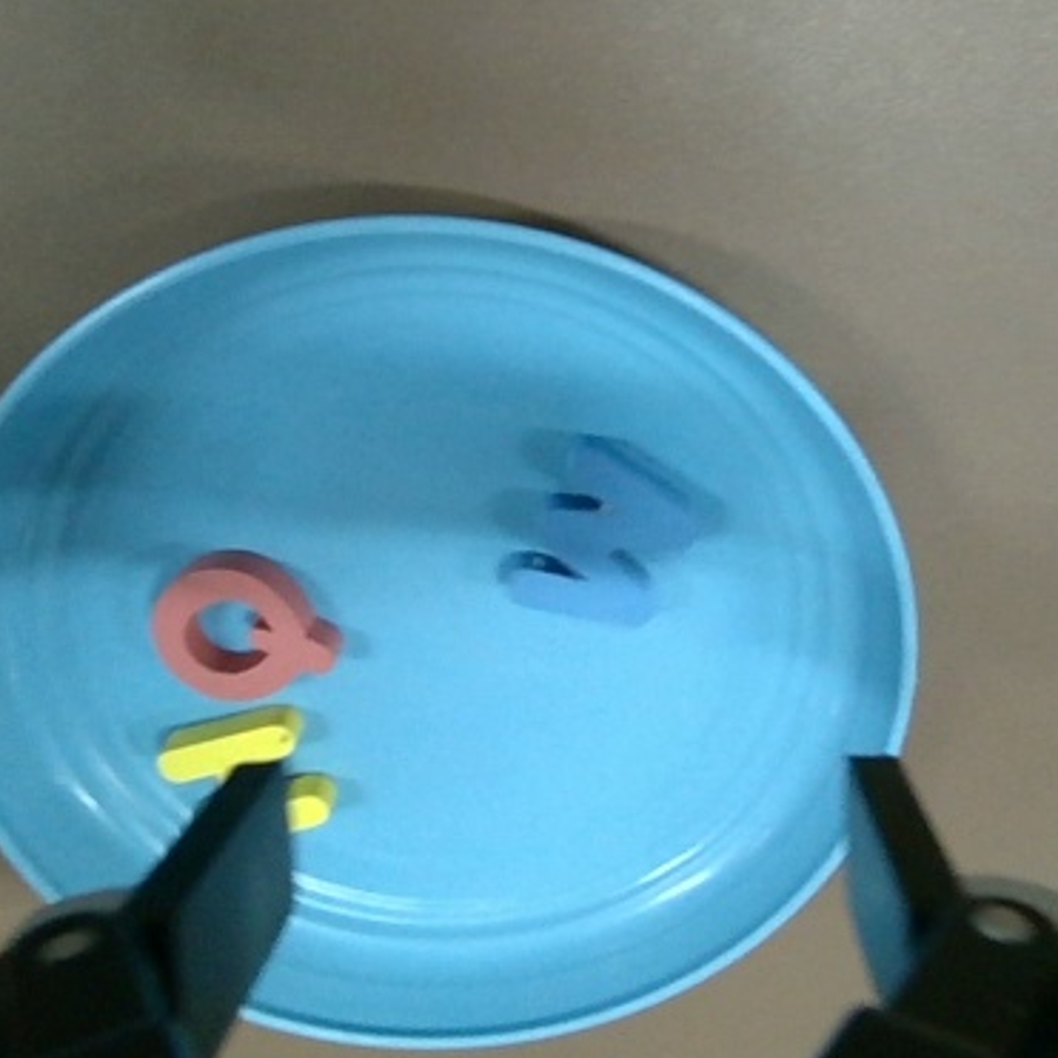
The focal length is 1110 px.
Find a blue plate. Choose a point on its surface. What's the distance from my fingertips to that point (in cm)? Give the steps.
Where the fingertips would meet: pixel (569, 785), depth ~ 16.4 cm
Blue plate: pixel (588, 805), depth ~ 25.9 cm
Forward = object depth - fingertip depth = 25.9 - 16.4 = 9.5 cm
Right of the fingertips ~ -0.2 cm
Down from the fingertips ~ 3.9 cm
Straight-line distance = sqrt(forward**2 + right**2 + down**2) = sqrt(9.5**2 + (-0.2)**2 + 3.9**2) = 10.3 cm
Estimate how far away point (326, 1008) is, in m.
0.25
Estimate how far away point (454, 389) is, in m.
0.22
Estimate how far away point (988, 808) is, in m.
0.27
